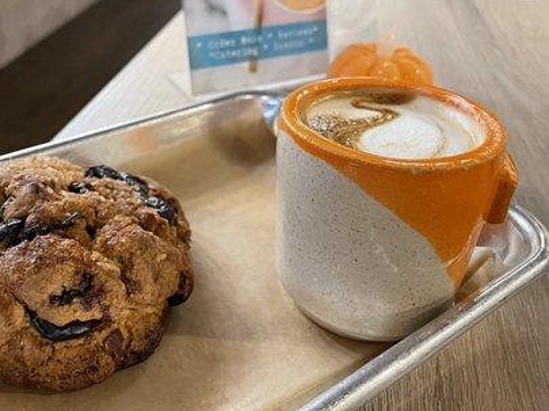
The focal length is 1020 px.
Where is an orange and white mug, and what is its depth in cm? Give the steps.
Location: (382, 219)
Endpoints: (288, 289), (502, 126)
Span in pixels = √((502 - 288)² + (289 - 126)²) = 269 px
Real span ≈ 10.3 cm
Depth = focal length × real span / span in pixels = 1020 × 10.3 / 269 = 39.1 cm
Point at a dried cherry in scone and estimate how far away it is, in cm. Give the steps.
Location: (63, 330)
Endpoints: (31, 323), (99, 324)
Span in pixels = √((99 - 31)² + (324 - 323)²) = 68 px
Real span ≈ 2.6 cm
Depth = focal length × real span / span in pixels = 1020 × 2.6 / 68 = 39.0 cm
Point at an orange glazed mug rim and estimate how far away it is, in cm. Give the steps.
Location: (385, 162)
Endpoints: (282, 110), (504, 140)
Span in pixels = √((504 - 282)² + (140 - 110)²) = 224 px
Real span ≈ 8.6 cm
Depth = focal length × real span / span in pixels = 1020 × 8.6 / 224 = 39.2 cm
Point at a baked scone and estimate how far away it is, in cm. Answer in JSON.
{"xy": [56, 274], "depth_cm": 39.0}
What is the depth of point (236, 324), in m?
0.424
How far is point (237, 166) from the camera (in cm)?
53.5
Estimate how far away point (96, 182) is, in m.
0.445
